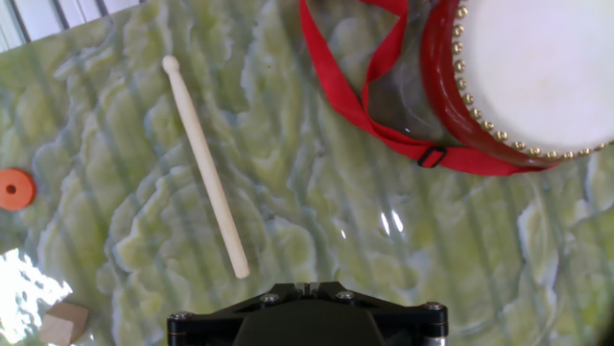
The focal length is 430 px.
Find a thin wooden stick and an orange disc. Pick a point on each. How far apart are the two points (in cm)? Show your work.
Thin wooden stick: at (207, 169), depth ≈ 42.4 cm
Orange disc: at (17, 186), depth ≈ 43.0 cm
Gap across the image ≈ 19.0 cm
Depth gap = 43.0 - 42.4 = 0.6 cm
Straight-line distance = √(gap across the image² + depth gap²) = √(19.0² + 0.6²) = 19.0 cm
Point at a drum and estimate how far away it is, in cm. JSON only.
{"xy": [516, 66], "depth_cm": 31.6}
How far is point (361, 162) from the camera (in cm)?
43.9
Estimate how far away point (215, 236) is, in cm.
44.7
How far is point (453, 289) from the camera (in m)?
0.46
